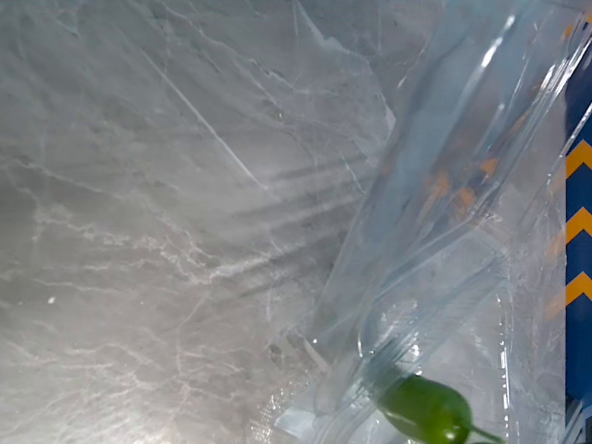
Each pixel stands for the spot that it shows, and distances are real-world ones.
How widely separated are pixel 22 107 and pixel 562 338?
601 mm

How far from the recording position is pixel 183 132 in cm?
16.8

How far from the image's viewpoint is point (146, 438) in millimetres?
157

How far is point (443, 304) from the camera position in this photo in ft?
1.04

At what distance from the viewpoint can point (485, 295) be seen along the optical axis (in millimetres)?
374

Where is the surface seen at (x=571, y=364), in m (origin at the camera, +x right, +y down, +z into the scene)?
(0.393, 0.191, 0.639)

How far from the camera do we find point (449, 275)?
32.4cm

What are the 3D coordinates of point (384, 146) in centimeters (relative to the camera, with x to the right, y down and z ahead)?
(5.0, -3.9, 26.2)

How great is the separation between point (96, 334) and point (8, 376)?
0.084ft

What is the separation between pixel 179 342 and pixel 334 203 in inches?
4.00

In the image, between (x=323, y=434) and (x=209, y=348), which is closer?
(x=209, y=348)

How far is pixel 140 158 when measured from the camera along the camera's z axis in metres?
0.16

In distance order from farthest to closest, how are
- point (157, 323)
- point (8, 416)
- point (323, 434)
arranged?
1. point (323, 434)
2. point (157, 323)
3. point (8, 416)

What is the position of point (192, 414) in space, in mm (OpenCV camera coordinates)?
(-39, 69, 171)

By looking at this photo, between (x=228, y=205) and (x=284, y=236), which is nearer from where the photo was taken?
(x=228, y=205)

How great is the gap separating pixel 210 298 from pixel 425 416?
98 millimetres

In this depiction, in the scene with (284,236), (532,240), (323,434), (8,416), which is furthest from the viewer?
(532,240)

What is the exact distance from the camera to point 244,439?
0.19 metres

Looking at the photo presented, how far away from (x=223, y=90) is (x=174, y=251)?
61 mm

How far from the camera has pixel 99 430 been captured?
5.74 inches

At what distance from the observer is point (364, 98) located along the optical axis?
24.7 cm

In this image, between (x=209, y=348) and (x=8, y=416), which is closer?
(x=8, y=416)

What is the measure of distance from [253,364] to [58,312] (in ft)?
0.27
